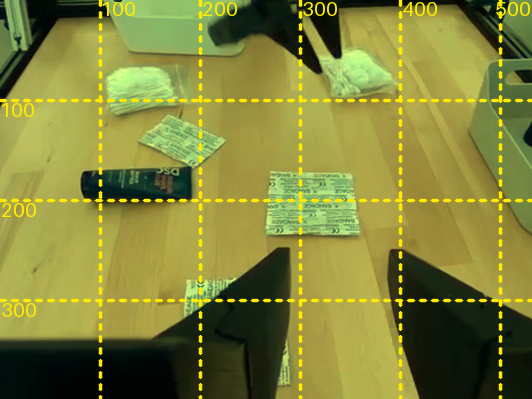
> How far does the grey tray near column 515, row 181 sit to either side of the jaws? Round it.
Right by 19 centimeters.
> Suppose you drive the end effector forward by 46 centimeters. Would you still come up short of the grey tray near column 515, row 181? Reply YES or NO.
NO.
